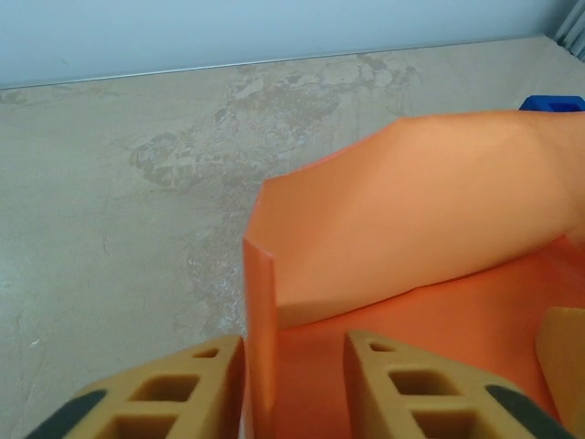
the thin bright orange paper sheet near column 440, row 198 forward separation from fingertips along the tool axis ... 4 cm.
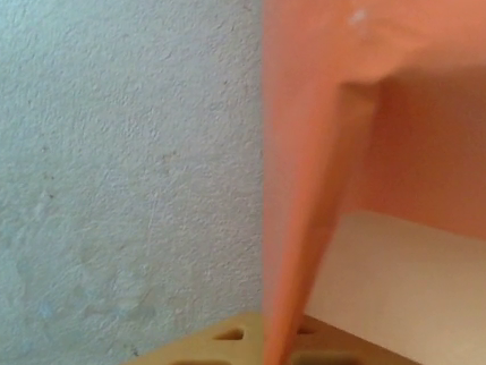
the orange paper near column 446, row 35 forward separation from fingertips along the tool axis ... 4 cm.
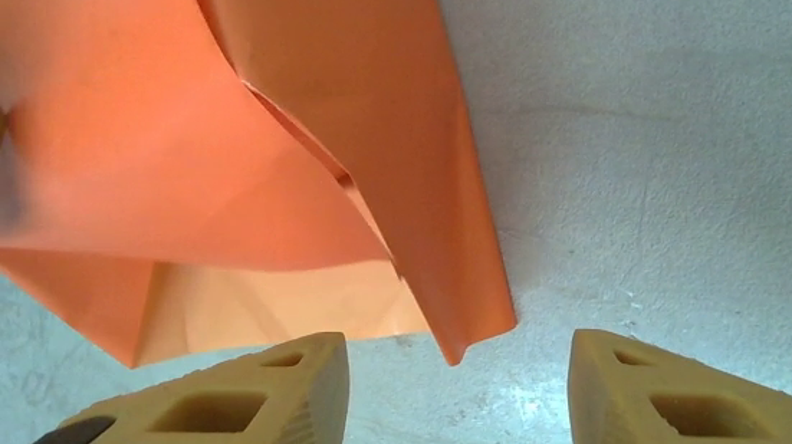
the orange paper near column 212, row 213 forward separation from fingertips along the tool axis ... 3 cm.
